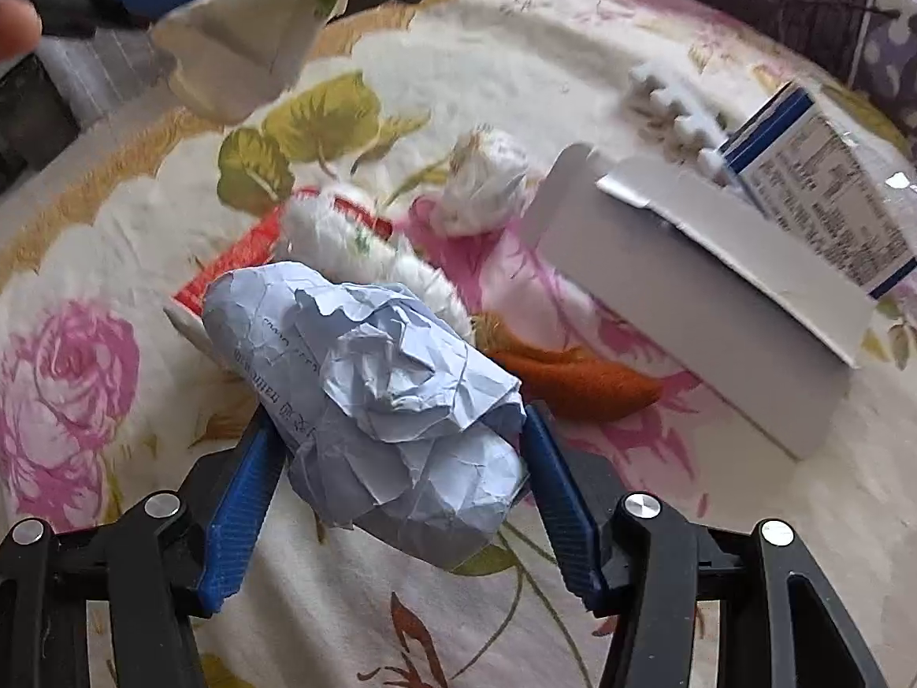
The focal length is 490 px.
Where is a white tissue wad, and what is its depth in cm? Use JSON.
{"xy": [395, 418], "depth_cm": 9.0}
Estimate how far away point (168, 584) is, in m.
0.056
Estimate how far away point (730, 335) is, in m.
0.152
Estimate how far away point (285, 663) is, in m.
0.128
